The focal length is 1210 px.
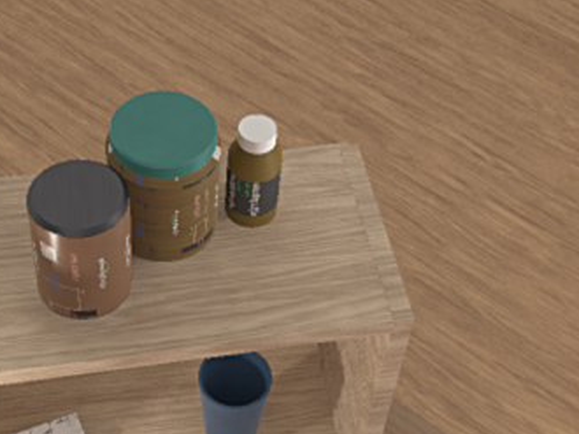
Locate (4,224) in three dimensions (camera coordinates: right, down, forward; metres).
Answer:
(-0.233, 0.006, 0.993)

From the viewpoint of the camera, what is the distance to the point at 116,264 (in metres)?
0.903

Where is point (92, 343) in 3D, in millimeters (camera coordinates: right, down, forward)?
(-151, 96, 927)

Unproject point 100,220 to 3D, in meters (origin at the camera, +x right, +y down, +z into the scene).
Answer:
(-0.134, 0.003, 0.863)

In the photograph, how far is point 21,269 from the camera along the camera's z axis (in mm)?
965

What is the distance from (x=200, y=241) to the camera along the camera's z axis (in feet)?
3.201

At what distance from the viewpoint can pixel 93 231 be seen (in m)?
0.859

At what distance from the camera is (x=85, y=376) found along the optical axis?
4.038ft

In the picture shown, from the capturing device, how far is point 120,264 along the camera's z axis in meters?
0.908

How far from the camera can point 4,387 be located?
47.86 inches

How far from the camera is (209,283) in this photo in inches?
38.25

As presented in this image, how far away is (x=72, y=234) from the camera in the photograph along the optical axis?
856 mm
